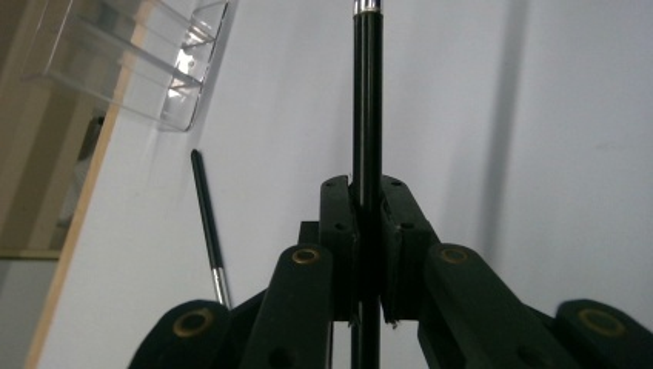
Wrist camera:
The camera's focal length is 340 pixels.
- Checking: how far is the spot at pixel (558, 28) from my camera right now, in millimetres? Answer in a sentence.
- The spot at pixel (558, 28) appears at a camera distance of 140 millimetres.
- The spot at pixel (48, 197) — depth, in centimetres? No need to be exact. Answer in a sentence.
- Along the camera's viewing axis, the spot at pixel (48, 197) is 118 centimetres out.
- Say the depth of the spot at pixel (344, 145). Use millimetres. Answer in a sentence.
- From where the picture was taken, the spot at pixel (344, 145) is about 191 millimetres away.
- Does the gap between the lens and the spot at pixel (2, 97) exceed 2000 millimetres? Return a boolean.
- False
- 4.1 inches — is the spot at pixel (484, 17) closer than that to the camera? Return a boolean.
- False
